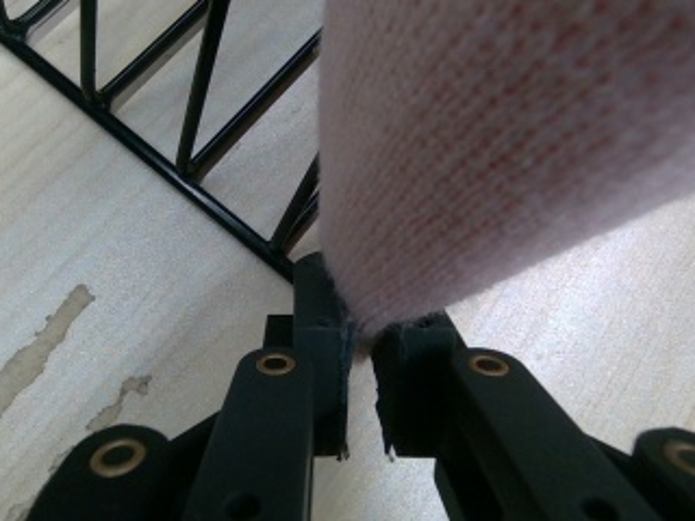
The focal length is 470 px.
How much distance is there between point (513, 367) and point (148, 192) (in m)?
0.100

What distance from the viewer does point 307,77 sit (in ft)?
0.453

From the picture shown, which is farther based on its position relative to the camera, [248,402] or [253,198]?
[253,198]

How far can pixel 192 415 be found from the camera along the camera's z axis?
0.116 metres

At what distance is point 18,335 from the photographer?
0.113 m

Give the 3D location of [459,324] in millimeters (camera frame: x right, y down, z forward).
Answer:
(30, 17, 131)

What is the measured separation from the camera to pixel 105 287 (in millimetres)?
118

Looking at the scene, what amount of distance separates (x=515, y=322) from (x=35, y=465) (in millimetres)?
128

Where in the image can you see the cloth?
[526,142]

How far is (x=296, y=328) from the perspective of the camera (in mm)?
78

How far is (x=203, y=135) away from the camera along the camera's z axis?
129 mm

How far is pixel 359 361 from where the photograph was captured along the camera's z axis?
10.0cm

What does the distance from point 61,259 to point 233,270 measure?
4.5cm

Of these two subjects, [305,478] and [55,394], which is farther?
[55,394]

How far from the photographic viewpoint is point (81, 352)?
11.4 cm

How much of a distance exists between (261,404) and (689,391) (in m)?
0.130

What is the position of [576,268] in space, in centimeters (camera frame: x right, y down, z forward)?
(6.5, 0.2, 13.9)

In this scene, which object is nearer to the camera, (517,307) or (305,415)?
(305,415)
